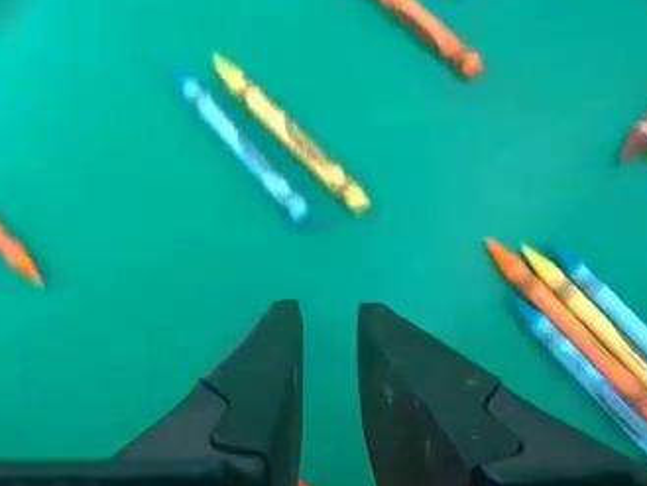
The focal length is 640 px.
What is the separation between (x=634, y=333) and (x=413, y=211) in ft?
0.319

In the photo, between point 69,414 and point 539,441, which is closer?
point 539,441

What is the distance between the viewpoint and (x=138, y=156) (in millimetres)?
276

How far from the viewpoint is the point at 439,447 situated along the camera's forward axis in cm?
7.0

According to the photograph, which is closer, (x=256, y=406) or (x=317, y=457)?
(x=256, y=406)

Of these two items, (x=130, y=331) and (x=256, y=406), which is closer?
(x=256, y=406)

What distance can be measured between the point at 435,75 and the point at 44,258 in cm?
18.9

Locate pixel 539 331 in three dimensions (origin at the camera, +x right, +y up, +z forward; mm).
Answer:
(85, -35, 261)

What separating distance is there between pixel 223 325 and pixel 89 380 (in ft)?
0.202

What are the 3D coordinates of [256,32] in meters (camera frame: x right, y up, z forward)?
(-0.031, 0.095, 0.282)

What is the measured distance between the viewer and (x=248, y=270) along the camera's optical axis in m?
0.270

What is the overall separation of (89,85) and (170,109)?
4.0cm

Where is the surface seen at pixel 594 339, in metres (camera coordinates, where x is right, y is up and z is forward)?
(0.106, -0.038, 0.260)

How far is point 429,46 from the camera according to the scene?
28.0 cm

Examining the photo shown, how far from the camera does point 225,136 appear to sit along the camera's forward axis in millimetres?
271

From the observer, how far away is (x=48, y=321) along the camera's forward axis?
0.268 meters

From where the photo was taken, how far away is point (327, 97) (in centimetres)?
27.8

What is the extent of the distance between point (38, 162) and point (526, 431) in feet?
0.861

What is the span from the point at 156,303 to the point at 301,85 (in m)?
0.114

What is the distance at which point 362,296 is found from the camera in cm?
26.9

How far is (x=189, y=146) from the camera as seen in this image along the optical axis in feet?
0.905
